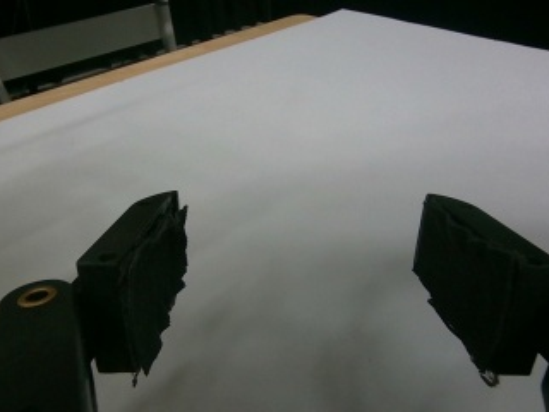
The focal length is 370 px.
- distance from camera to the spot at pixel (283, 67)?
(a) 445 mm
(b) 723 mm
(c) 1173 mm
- a
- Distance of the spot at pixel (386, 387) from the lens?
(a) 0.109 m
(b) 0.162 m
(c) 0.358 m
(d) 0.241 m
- b
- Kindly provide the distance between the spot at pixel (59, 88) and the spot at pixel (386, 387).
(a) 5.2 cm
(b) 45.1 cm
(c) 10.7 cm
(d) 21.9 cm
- b
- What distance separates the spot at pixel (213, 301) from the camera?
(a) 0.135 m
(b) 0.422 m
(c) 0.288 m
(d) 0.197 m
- d
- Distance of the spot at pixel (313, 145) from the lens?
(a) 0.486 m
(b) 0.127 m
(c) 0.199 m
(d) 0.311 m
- d
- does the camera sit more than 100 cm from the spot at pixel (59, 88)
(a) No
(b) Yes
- a
